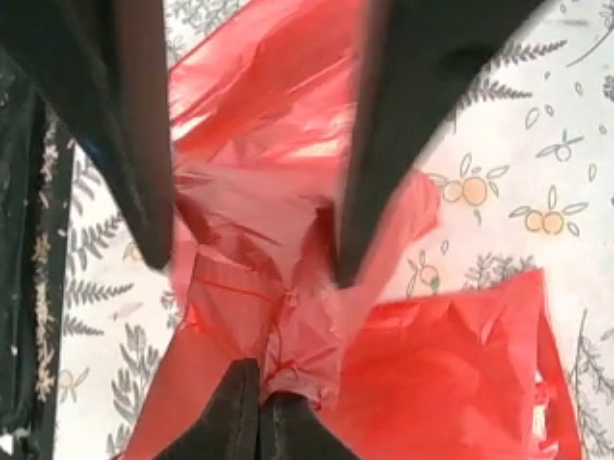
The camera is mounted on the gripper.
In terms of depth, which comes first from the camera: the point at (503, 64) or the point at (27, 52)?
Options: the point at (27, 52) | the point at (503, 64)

the point at (27, 52)

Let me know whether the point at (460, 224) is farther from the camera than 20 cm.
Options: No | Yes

Yes

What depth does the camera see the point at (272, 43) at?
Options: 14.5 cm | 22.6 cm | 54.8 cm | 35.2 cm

35.2 cm

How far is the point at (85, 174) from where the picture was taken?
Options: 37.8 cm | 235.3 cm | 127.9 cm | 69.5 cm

37.8 cm

